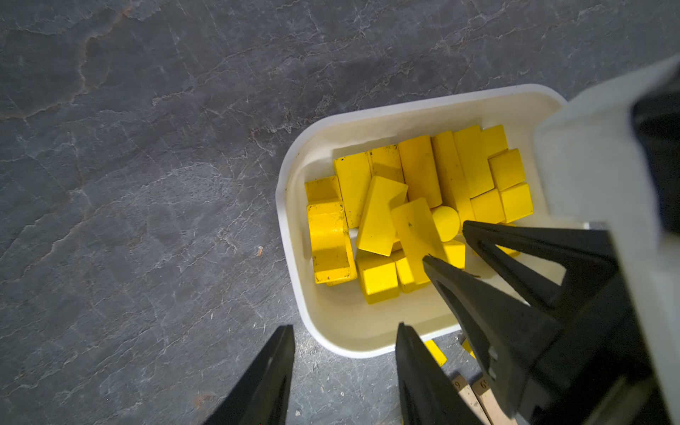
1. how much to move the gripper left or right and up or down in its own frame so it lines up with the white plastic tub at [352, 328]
0.3 inches to the right, 3.1 inches down
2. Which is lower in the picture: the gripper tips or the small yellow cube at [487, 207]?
the gripper tips
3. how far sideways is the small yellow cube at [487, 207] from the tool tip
5.2 inches to the right
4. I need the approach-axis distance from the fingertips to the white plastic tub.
approximately 2.6 inches
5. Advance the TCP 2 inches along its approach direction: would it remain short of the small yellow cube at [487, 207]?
yes
